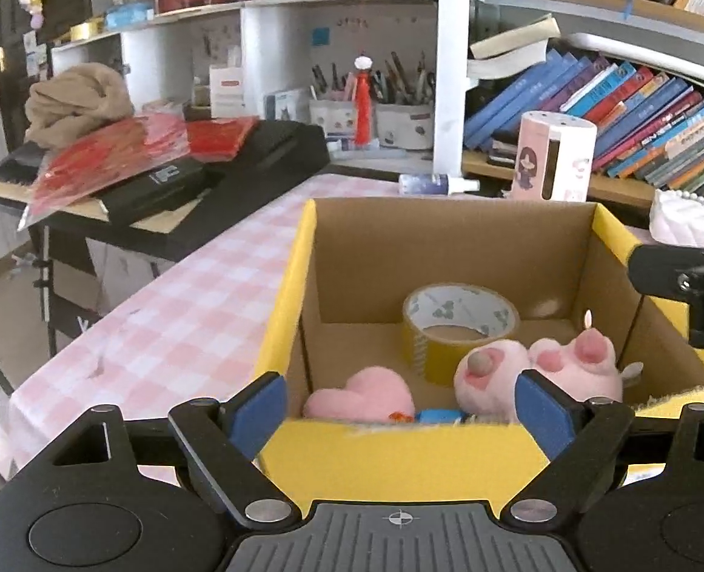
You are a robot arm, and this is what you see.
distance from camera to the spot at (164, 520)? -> 6 cm.
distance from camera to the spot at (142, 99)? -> 98 cm.
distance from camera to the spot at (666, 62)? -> 47 cm.
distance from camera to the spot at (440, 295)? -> 36 cm.
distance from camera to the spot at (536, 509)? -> 6 cm.
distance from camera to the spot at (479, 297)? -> 36 cm.
